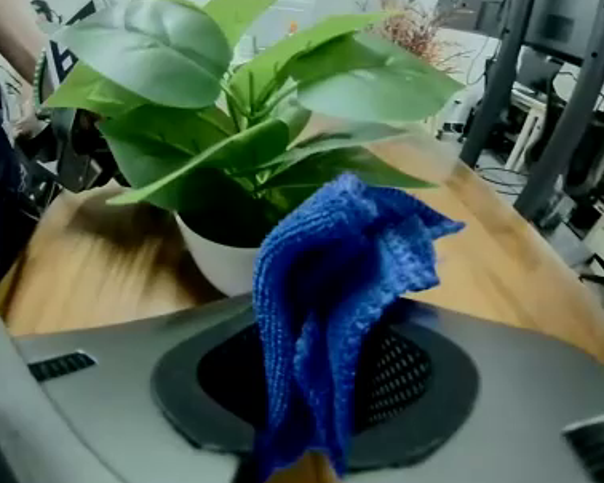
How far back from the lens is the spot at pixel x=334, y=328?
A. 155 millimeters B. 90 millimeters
B. 90 millimeters
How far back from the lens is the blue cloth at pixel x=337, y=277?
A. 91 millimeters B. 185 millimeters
A. 91 millimeters
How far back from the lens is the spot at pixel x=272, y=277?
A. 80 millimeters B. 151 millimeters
A. 80 millimeters
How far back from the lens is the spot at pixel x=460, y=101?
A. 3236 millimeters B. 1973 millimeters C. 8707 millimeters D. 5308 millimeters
B. 1973 millimeters
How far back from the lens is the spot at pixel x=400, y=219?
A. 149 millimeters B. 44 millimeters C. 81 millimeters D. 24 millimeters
C. 81 millimeters
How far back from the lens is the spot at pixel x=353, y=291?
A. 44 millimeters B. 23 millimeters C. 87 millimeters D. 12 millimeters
C. 87 millimeters
